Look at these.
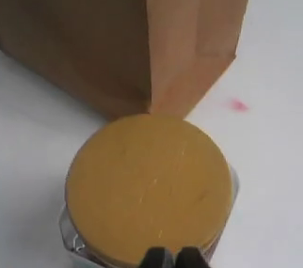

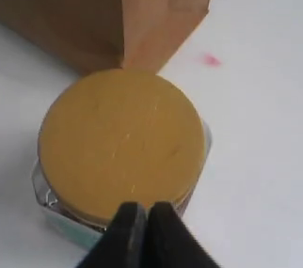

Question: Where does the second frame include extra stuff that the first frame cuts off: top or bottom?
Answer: bottom

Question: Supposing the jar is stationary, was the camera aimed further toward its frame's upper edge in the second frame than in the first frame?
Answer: no

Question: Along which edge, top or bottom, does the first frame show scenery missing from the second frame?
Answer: top

